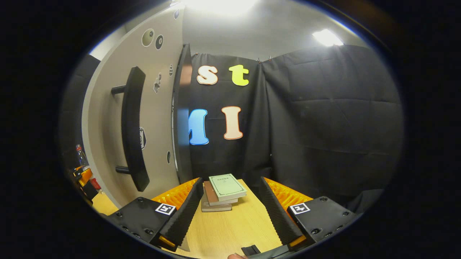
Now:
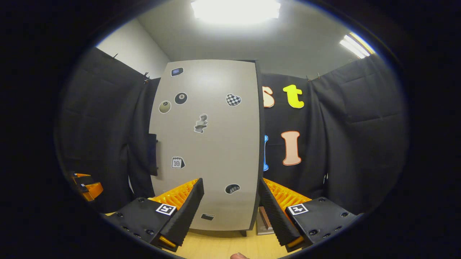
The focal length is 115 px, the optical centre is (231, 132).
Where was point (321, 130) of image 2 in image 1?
[265, 107]
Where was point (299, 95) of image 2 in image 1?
[244, 74]
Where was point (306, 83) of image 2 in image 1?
[256, 64]
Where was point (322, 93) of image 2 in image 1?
[269, 74]
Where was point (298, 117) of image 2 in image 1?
[240, 94]
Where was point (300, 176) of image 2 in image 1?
[245, 151]
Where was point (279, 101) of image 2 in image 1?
[222, 79]
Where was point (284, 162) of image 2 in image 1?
[225, 136]
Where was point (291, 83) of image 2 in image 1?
[238, 64]
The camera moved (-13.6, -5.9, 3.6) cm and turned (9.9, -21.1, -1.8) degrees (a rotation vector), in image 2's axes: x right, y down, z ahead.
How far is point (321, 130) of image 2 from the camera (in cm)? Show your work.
In image 1: (265, 107)
Lens distortion: too large to triangulate
Depth by eye ~ 75.0 cm
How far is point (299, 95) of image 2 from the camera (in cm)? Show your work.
In image 1: (244, 74)
Lens distortion: too large to triangulate
Depth by eye ~ 89.8 cm
